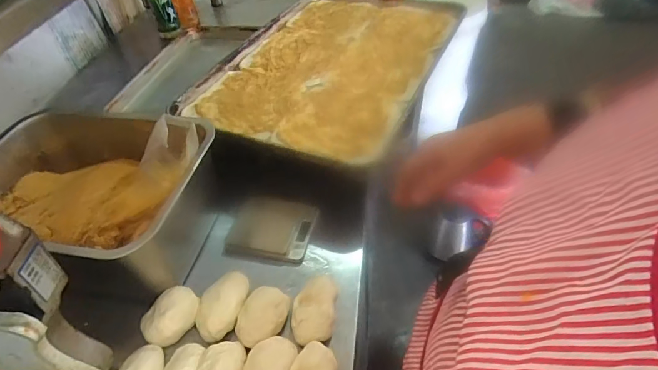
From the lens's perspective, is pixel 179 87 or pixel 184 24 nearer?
pixel 179 87

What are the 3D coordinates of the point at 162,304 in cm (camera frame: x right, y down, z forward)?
(-21.5, 15.5, 51.9)

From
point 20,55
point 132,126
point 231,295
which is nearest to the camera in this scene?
point 231,295

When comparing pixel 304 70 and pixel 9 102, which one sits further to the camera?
pixel 9 102

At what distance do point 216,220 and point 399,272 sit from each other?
0.963 metres

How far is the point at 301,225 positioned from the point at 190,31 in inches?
26.23

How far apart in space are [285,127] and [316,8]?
527 millimetres

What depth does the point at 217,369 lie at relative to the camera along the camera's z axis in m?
0.452

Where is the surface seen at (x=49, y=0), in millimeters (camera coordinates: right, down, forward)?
(-459, -304, 668)

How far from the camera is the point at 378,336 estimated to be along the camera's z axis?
1.344 m

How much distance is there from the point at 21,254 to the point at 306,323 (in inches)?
11.99

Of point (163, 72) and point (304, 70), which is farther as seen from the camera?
point (163, 72)

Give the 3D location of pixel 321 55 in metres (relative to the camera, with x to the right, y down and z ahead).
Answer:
(-0.017, -0.274, 0.877)

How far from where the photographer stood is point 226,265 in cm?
60.5

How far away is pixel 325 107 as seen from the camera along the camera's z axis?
0.736m

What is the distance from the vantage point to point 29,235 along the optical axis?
342mm

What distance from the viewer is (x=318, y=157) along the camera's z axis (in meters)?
0.647

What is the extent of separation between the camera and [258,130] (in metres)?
0.693

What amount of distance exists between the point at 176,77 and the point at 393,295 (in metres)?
0.994

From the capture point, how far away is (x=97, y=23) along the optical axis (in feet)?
3.762

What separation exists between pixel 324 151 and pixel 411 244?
98.6cm

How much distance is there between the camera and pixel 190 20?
121.7 cm

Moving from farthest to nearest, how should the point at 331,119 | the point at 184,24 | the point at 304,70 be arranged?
the point at 184,24 > the point at 304,70 > the point at 331,119
